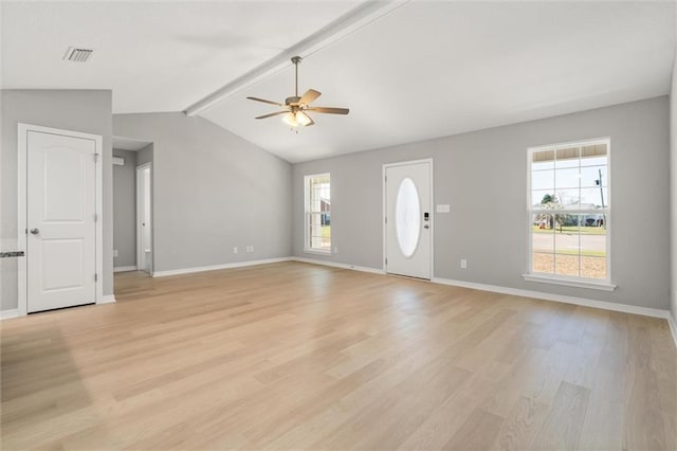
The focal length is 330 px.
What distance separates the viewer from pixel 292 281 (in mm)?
5734

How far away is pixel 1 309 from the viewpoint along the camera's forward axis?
143 inches

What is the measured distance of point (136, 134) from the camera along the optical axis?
230 inches

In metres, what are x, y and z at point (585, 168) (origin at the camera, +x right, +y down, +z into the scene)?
(3.20, -0.73, 4.23)

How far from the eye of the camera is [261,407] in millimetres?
1947

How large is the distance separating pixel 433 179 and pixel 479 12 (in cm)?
304

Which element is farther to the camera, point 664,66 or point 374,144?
point 374,144

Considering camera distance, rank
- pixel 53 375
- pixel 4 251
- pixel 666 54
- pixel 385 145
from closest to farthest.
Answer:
pixel 53 375, pixel 666 54, pixel 4 251, pixel 385 145

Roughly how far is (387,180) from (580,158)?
3.02 meters

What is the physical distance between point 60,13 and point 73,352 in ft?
8.78

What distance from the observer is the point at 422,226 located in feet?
19.1

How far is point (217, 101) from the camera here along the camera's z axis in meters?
5.41

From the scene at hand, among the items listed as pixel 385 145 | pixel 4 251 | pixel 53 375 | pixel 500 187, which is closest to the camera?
pixel 53 375

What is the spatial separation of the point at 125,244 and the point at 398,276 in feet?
18.4

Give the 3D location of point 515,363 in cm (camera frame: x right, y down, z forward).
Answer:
(137, 107, 252)

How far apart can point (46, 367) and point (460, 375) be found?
309cm

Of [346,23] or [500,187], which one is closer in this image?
[346,23]

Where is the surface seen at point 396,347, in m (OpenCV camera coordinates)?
(0.50, 1.06, 2.83)

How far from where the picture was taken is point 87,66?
3.39 m

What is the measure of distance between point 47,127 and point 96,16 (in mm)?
2080

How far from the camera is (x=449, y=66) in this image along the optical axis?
3672 millimetres

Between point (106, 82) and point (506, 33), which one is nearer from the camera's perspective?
point (506, 33)

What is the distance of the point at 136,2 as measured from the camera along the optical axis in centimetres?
246
